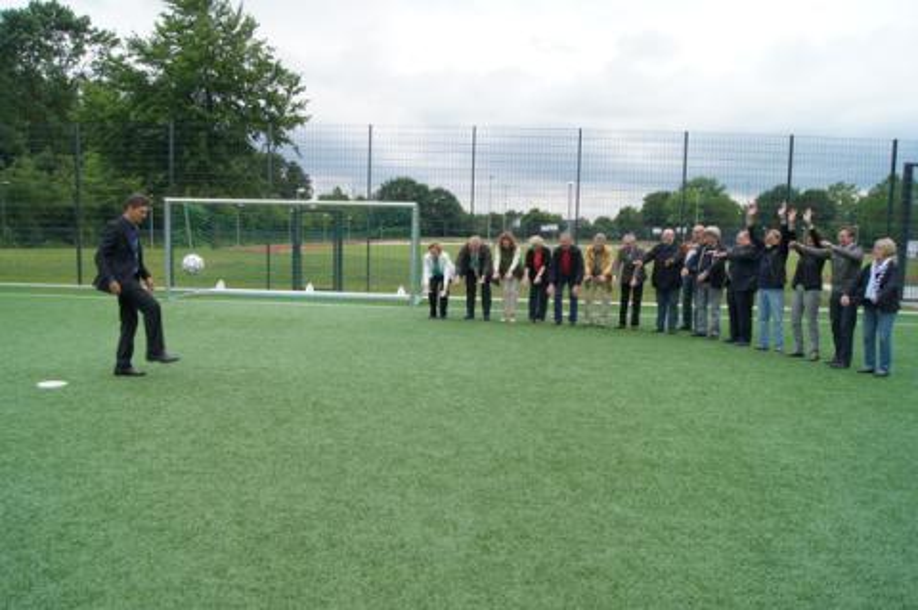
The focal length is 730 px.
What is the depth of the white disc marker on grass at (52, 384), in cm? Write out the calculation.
Edge pixels: (36, 384), (68, 384)
Real size ≈ 30.7 cm
Size in the image = 68 - 36 = 32 px
Distance from the camera = focal length × real size / size in the image = 730 × 30.7 / 32 = 700.3 cm
